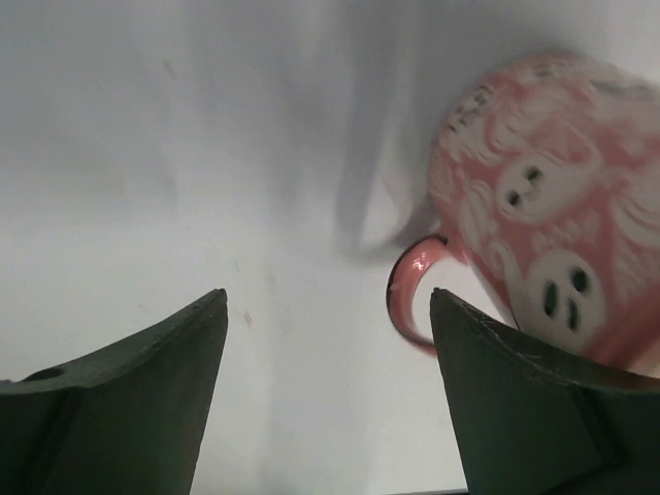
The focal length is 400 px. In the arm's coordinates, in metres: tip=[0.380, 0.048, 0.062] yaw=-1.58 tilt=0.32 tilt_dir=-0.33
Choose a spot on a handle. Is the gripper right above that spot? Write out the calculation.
Handle: pixel (429, 250)
Where the gripper would land: (318, 231)
Gap right in the image ≈ 0.055 m
Gap up in the image ≈ -0.012 m
Image right, in the arm's axes = (cos(yaw), sin(yaw)) = (cos(-1.58), sin(-1.58)) = (-0.009, -1.000)
Image up, in the arm's axes = (-sin(yaw), cos(yaw)) = (1.000, -0.009)
Move = gap right × image right + gap up × image up = 0.055 × (-0.009, -1.000) + (-0.012) × (1.000, -0.009) = (-0.012, -0.055) m
Goal = tip + move = (0.380, 0.048) + (-0.012, -0.055) = (0.368, -0.007) m
Distance to move = √((-0.012)² + (-0.055)²) = 0.056 m
Lined up (within 0.02 m)? 0.056 ≥ 0.02, so no
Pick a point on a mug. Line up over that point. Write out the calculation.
Mug: pixel (543, 170)
Where the gripper would land: (318, 231)
Gap right in the image ≈ 0.061 m
Gap up in the image ≈ 0.054 m
Image right, in the arm's axes = (cos(yaw), sin(yaw)) = (cos(-1.58), sin(-1.58)) = (-0.009, -1.000)
Image up, in the arm's axes = (-sin(yaw), cos(yaw)) = (1.000, -0.009)
Move = gap right × image right + gap up × image up = 0.061 × (-0.009, -1.000) + 0.054 × (1.000, -0.009) = (0.053, -0.061) m
Goal = tip + move = (0.380, 0.048) + (0.053, -0.061) = (0.433, -0.013) m
Distance to move = √(0.053² + (-0.061)²) = 0.081 m
Lined up before the move (within 0.02 m)? 0.081 ≥ 0.02, so no
